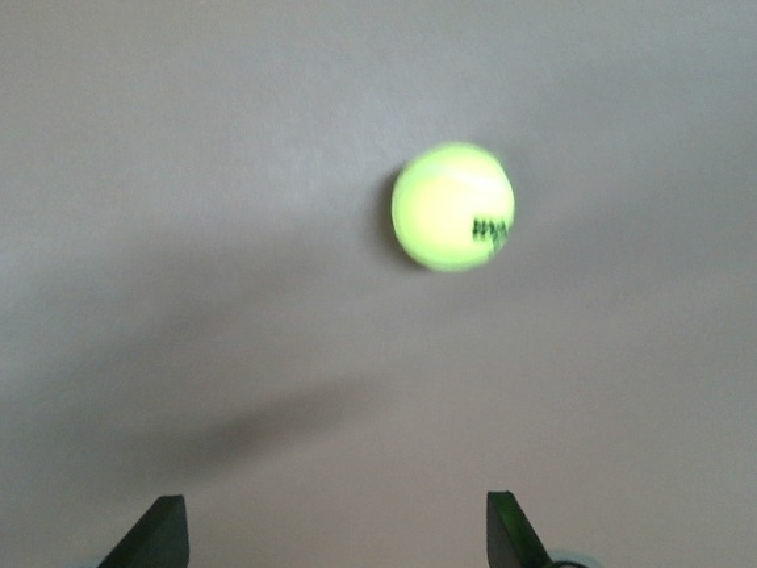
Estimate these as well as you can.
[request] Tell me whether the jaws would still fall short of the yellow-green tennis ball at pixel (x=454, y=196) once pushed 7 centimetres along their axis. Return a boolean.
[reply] True
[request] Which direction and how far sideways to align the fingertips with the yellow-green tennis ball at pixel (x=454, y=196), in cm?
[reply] right by 5.4
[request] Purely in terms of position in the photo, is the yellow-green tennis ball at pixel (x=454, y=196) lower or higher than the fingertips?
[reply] Higher
